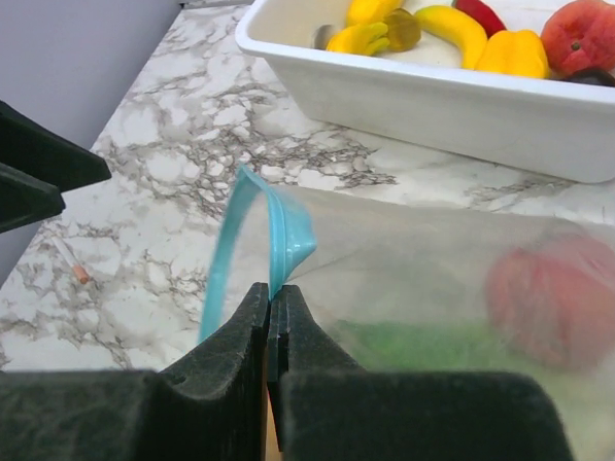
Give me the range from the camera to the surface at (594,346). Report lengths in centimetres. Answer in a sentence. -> The range from the camera to the surface at (594,346) is 35.3 centimetres.
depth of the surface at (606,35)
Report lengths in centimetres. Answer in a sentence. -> From where the picture was taken, the surface at (606,35) is about 42.1 centimetres away.
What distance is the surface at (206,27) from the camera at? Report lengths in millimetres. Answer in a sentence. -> The distance between the lens and the surface at (206,27) is 809 millimetres.
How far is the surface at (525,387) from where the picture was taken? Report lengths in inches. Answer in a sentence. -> Seen from the camera, the surface at (525,387) lies at a depth of 1.3 inches.
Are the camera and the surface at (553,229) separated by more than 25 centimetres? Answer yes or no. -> yes
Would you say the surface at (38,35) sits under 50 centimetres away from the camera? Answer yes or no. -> no
